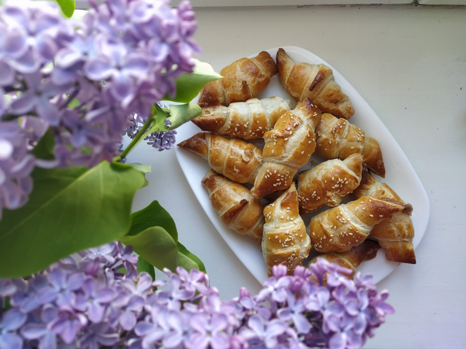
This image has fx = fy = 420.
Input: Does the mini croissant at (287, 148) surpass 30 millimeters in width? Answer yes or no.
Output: Yes
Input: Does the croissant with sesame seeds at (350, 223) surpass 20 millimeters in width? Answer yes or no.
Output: Yes
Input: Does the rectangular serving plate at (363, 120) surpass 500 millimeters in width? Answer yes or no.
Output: No
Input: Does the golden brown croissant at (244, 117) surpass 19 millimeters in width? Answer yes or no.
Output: Yes
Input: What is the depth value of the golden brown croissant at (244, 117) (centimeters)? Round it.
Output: 43
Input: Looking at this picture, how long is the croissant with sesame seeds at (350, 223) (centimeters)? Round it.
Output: 10
